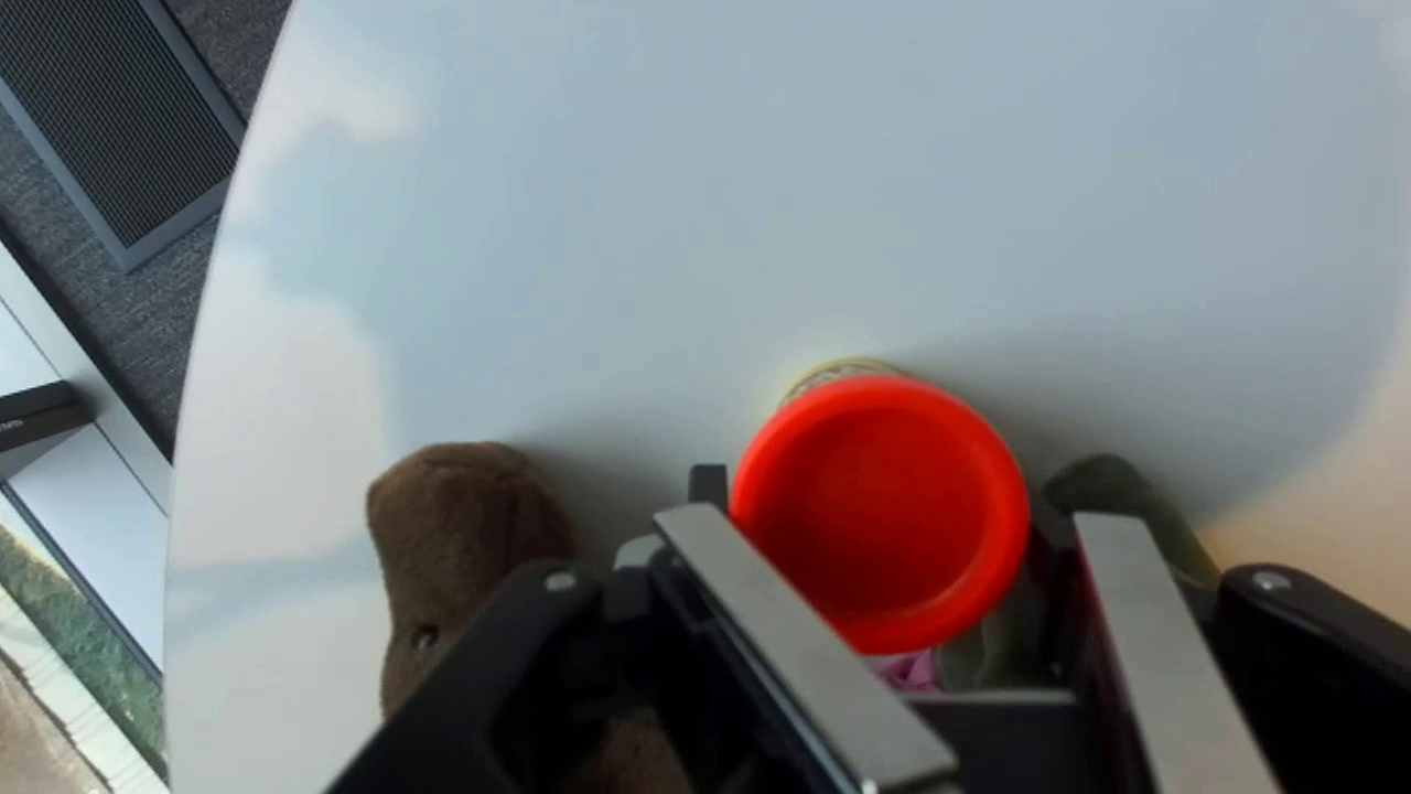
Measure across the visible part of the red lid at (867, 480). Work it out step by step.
Actual size ~ 5.2 cm
Edge pixels: (786, 396), (992, 610)
Size in pixels = sqrt((992 - 786)**2 + (610 - 396)**2) = 297 px
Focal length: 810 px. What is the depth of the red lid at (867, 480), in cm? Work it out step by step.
Distance from the camera = focal length * actual size / size in pixels = 810 * 5.2 / 297 = 14.2 cm
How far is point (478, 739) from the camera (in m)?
0.08
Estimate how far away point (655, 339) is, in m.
0.19
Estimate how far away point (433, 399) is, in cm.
20.3
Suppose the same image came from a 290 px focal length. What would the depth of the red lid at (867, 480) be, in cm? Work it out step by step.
Distance from the camera = focal length * actual size / size in pixels = 290 * 5.2 / 297 = 5.1 cm
